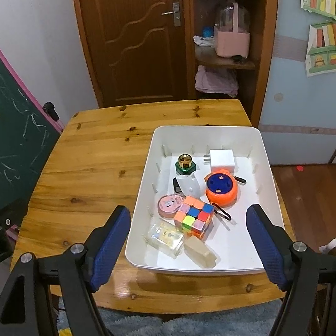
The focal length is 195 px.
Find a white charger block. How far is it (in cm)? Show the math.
Position in the image: (222, 159)
Endpoints: (210, 161), (234, 161)
Apparent size = 234 - 210 = 24 px
True size: about 5.7 cm
Distance = focal length * true size / apparent size = 195 * 5.7 / 24 = 46.3 cm
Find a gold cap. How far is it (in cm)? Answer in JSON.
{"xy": [184, 164], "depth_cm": 42.3}
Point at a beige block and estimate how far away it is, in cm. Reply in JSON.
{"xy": [199, 251], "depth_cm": 28.8}
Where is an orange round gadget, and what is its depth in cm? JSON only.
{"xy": [221, 186], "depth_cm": 38.6}
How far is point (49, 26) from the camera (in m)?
0.78
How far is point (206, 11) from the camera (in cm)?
107.7
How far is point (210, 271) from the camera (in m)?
0.23
